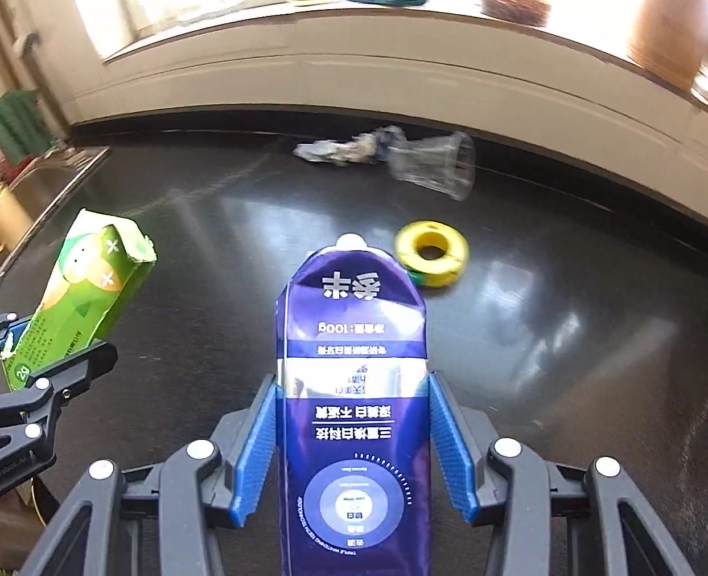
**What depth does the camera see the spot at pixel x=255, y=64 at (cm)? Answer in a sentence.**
From the lens, the spot at pixel x=255, y=64 is about 37.7 centimetres away.

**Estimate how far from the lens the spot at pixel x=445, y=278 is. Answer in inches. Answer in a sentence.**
The distance from the camera to the spot at pixel x=445, y=278 is 10.7 inches.

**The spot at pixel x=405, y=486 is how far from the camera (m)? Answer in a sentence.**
From the viewpoint of this photo, the spot at pixel x=405, y=486 is 0.092 metres away.

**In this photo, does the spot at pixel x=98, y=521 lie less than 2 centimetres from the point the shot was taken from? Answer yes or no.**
No

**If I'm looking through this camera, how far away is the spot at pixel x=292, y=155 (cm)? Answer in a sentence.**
The z-distance from the camera to the spot at pixel x=292, y=155 is 41.0 centimetres.

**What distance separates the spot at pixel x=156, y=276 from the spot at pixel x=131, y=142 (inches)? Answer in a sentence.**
The Euclidean distance from the spot at pixel x=156, y=276 to the spot at pixel x=131, y=142 measures 16.1 inches.

